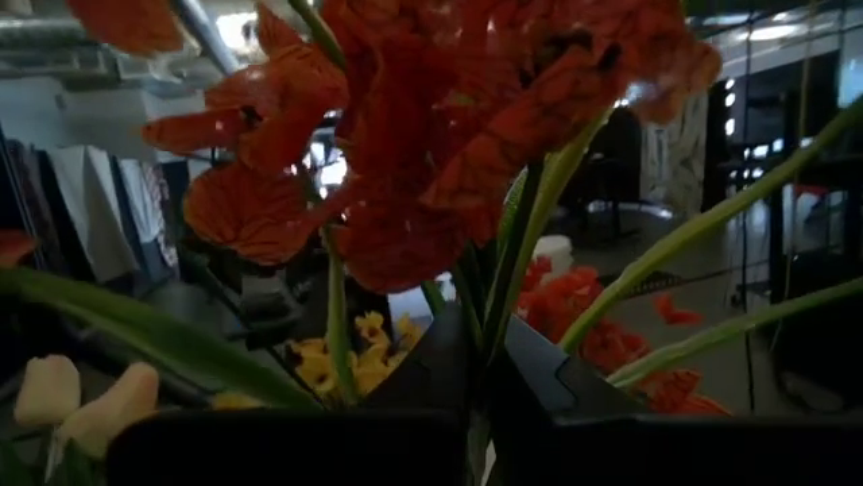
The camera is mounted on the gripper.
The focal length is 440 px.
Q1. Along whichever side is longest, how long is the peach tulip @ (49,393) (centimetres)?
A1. ~4.5 centimeters.

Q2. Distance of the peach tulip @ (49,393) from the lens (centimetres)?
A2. ~28.8 centimeters.

